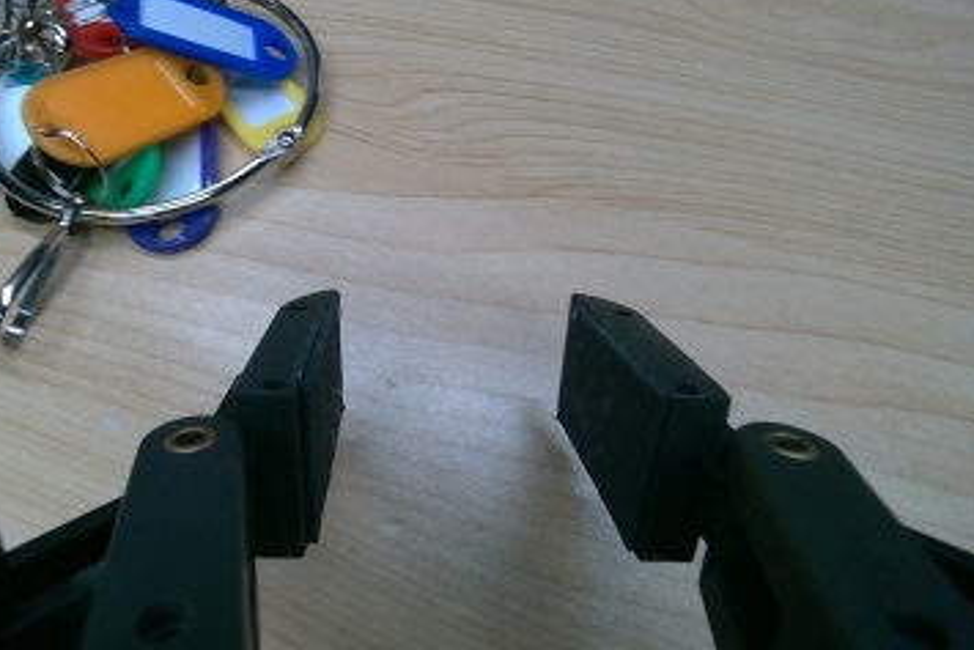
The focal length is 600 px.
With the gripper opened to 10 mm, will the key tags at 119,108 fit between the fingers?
Nope
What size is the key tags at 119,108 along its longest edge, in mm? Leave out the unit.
47
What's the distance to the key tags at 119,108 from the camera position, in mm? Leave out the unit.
133
